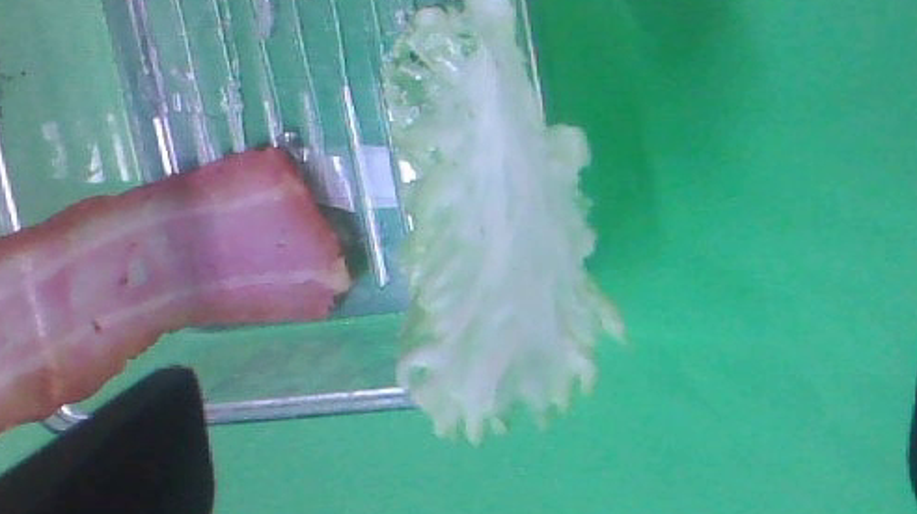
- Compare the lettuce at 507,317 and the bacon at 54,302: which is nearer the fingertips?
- the lettuce
